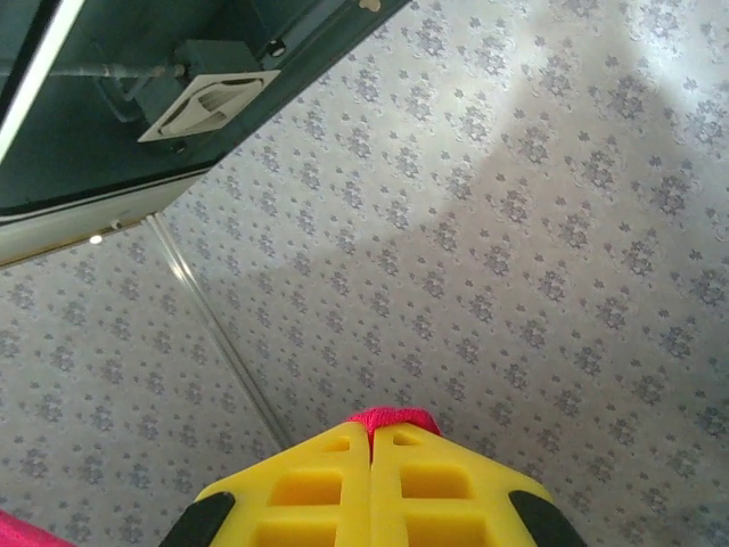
nearest to cam (the spot at pixel (352, 462)|the spot at pixel (9, 254)) ... spot at pixel (352, 462)
distance between the spot at pixel (9, 254) and the spot at pixel (125, 425) (inches) ... 14.3
more distant of the spot at pixel (346, 429) / the spot at pixel (465, 390) ... spot at pixel (465, 390)
the spot at pixel (371, 372) camera depth (inches) ... 34.5
the spot at pixel (125, 425) observed depth (inches) ... 32.7
the spot at pixel (147, 374) camera distance (inches) ... 35.2
